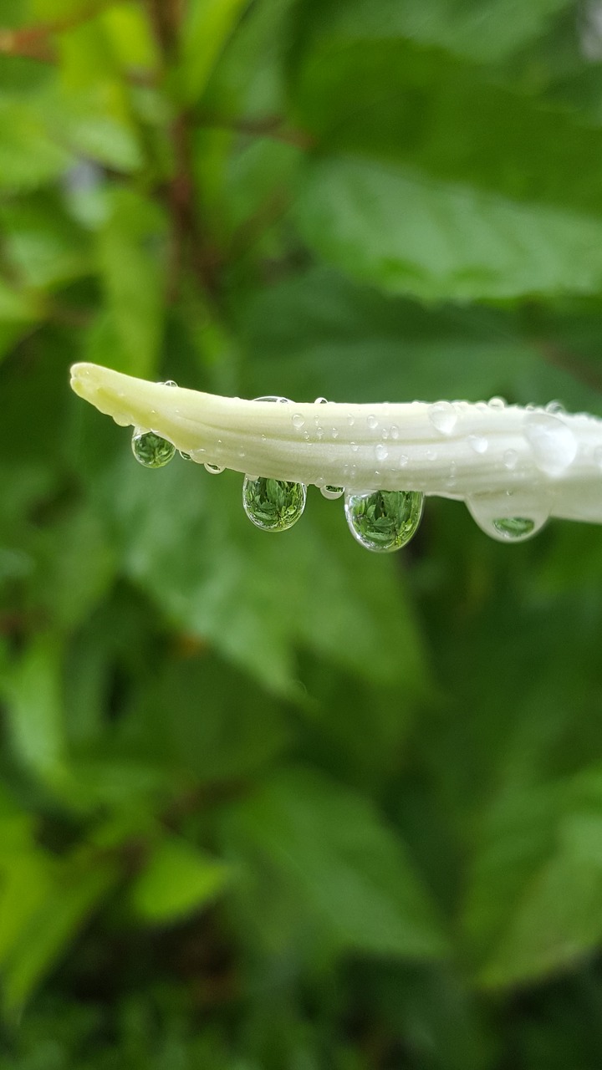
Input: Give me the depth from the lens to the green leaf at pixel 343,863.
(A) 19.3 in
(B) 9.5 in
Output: B
